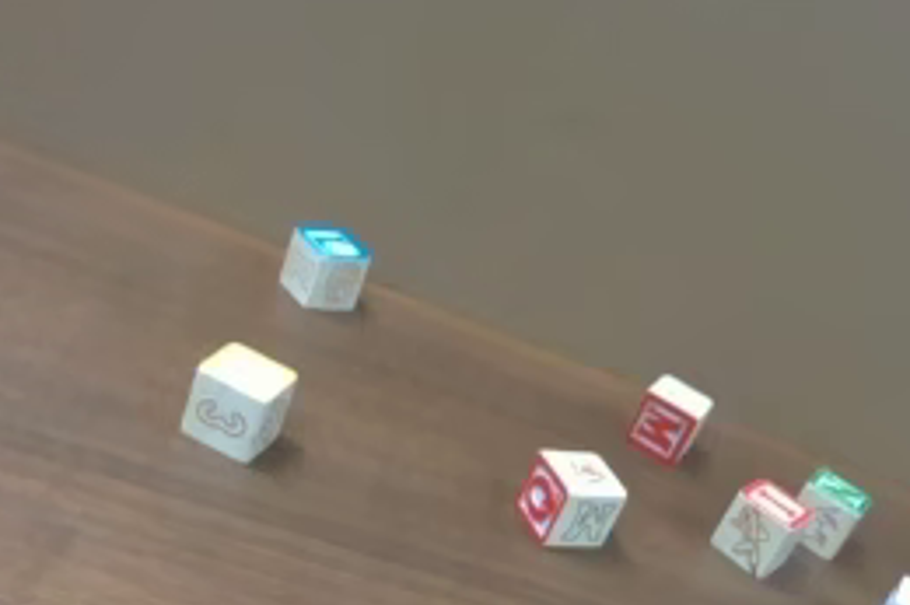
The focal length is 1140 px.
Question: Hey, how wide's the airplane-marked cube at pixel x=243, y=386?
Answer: Roughly 33 millimeters

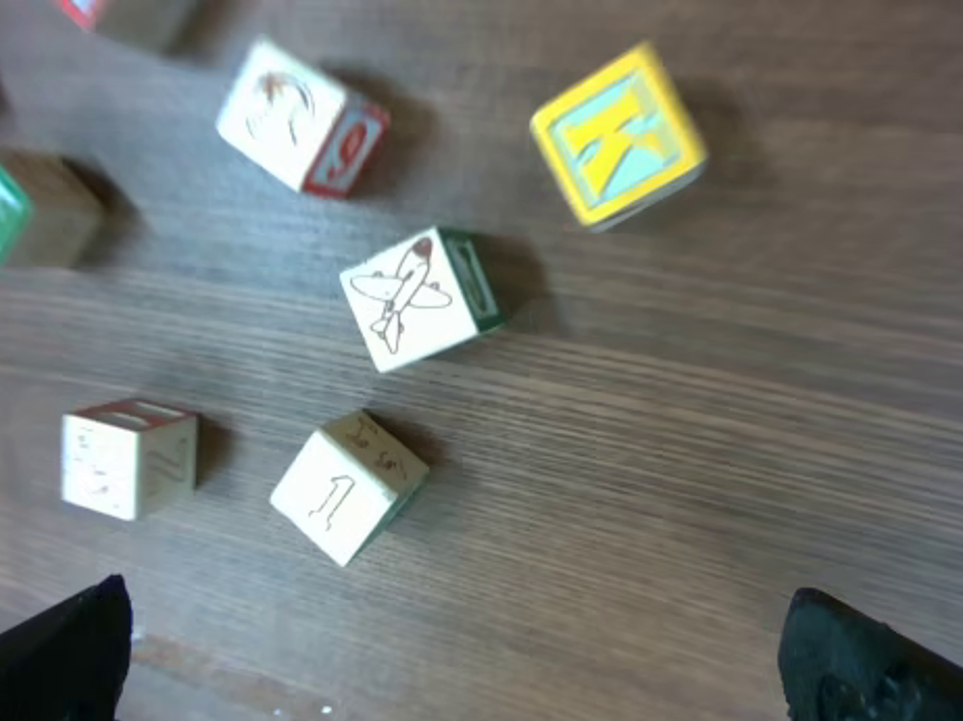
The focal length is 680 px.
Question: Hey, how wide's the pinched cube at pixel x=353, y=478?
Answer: Roughly 33 millimeters

